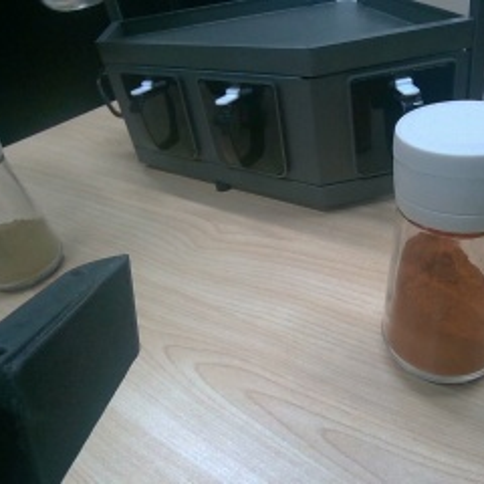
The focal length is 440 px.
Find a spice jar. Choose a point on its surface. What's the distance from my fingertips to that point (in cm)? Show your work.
Where the fingertips would meet: pixel (331, 268), depth ≈ 11.2 cm
Spice jar: pixel (466, 142), depth ≈ 16.1 cm
Forward = object depth − fingertip depth = 16.1 − 11.2 = 4.9 cm
Right of the fingertips ≈ 5.3 cm
Down from the fingertips ≈ -4.4 cm
Distance = √(forward² + right² + down²) = √(4.9² + 5.3² + (-4.4)²) = 8.5 cm
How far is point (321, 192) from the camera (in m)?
0.357
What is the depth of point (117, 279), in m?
0.085
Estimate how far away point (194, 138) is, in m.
0.405
